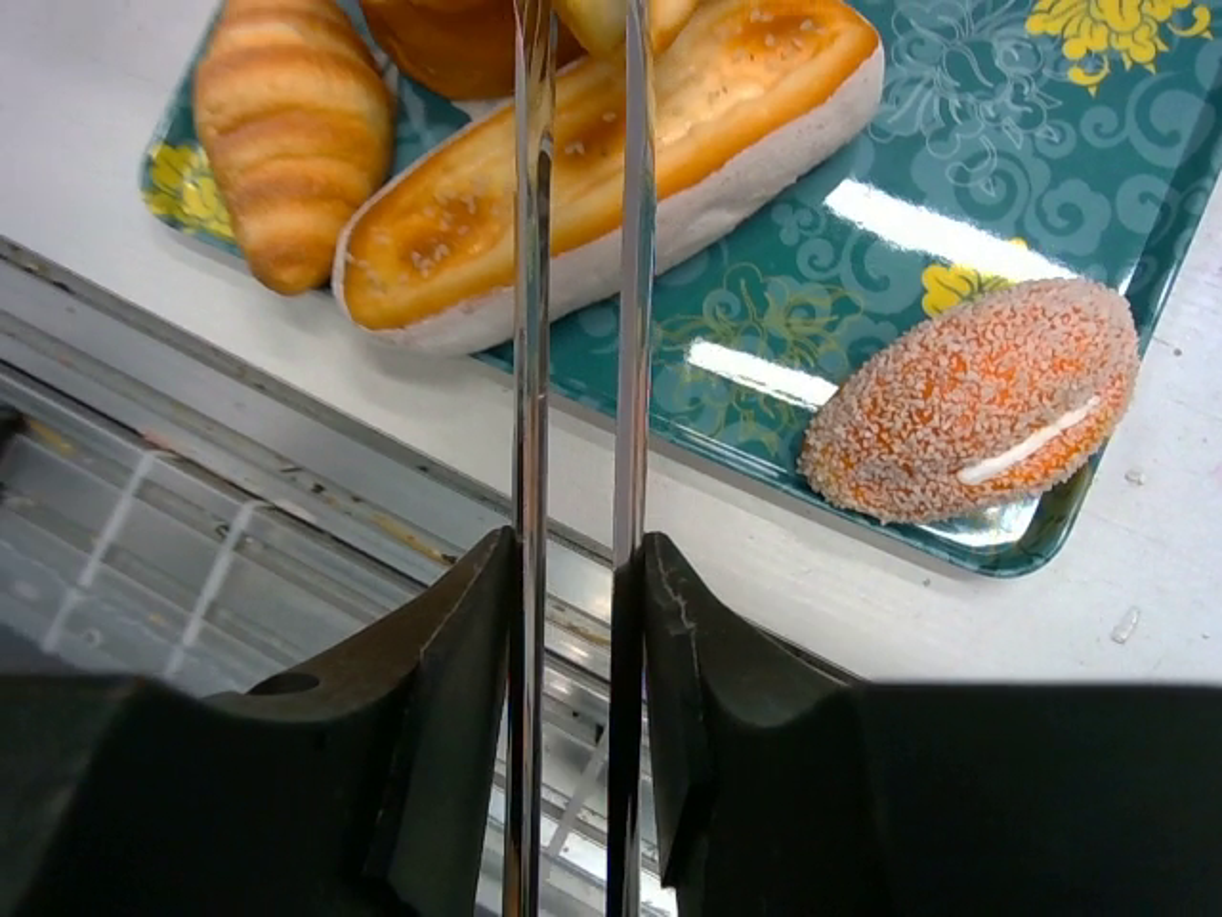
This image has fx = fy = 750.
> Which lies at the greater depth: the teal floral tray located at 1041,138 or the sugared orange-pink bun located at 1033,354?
The teal floral tray
